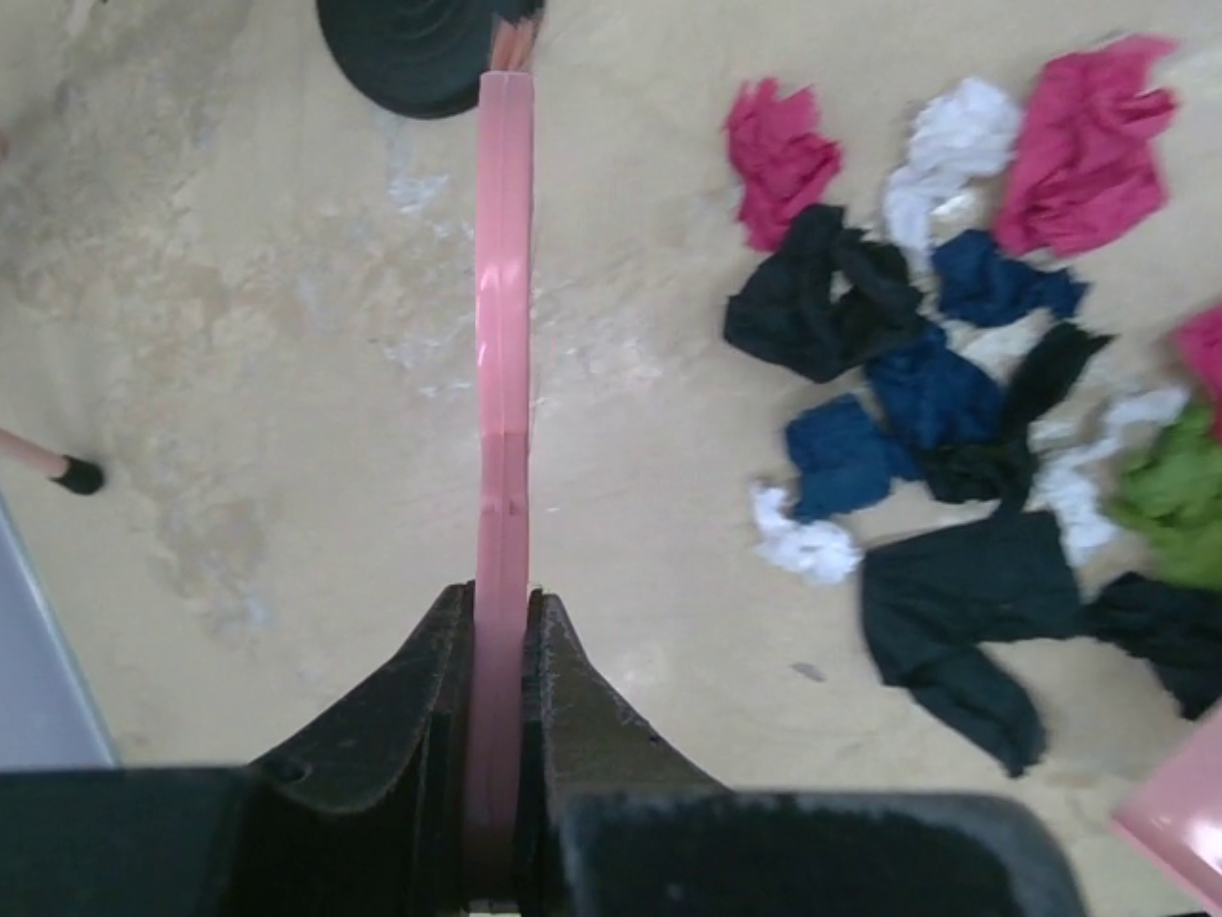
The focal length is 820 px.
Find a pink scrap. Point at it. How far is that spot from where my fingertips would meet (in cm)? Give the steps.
Where the fingertips would meet: pixel (504, 601), depth ≈ 14.8 cm
Pink scrap: pixel (781, 153), depth ≈ 31.2 cm
Forward = object depth - fingertip depth = 31.2 - 14.8 = 16.4 cm
Right of the fingertips ≈ 9.7 cm
Down from the fingertips ≈ -14.3 cm
Straight-line distance = sqrt(forward^2 + right^2 + down^2) = sqrt(16.4^2 + 9.7^2 + (-14.3)^2) = 23.8 cm
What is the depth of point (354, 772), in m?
0.071
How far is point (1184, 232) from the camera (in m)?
0.295
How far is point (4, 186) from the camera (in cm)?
47.4
